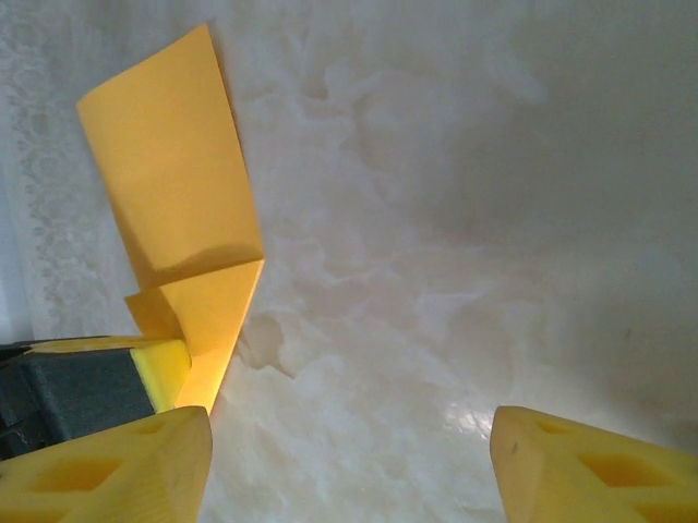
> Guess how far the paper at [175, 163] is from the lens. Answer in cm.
21.1
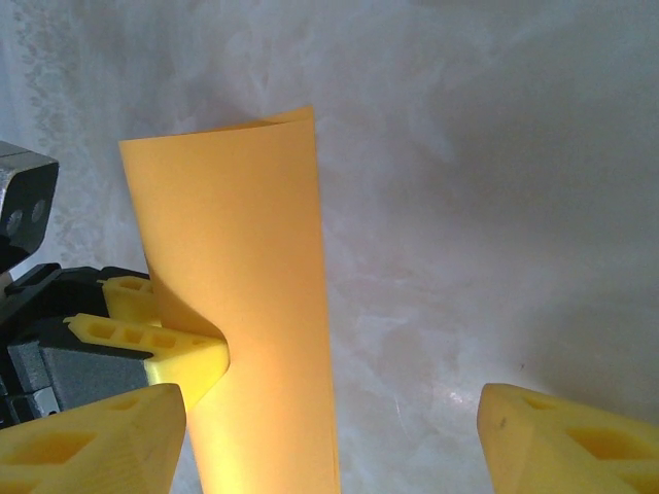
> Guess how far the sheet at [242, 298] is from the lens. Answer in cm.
16.8
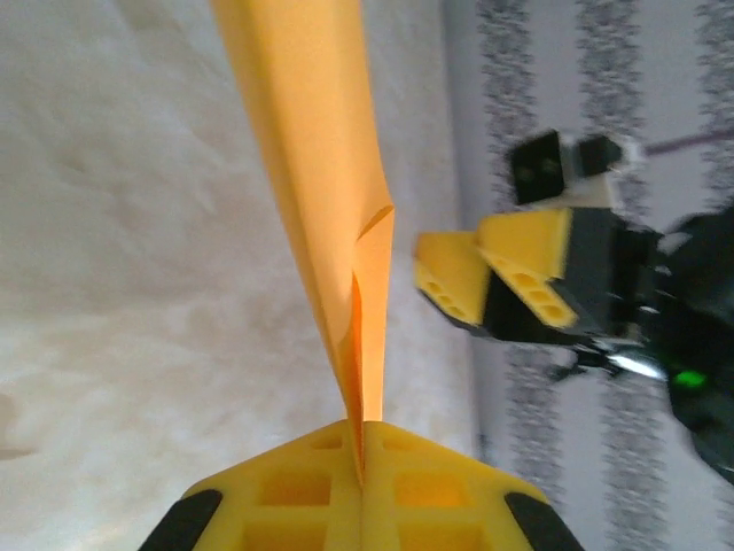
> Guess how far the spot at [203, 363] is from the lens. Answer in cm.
23.6
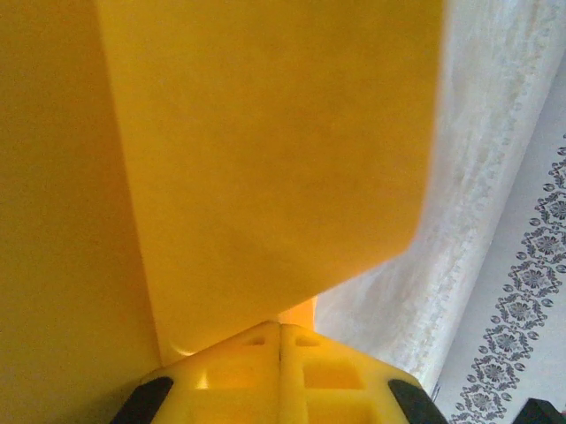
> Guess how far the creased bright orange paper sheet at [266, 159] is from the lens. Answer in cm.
7.2
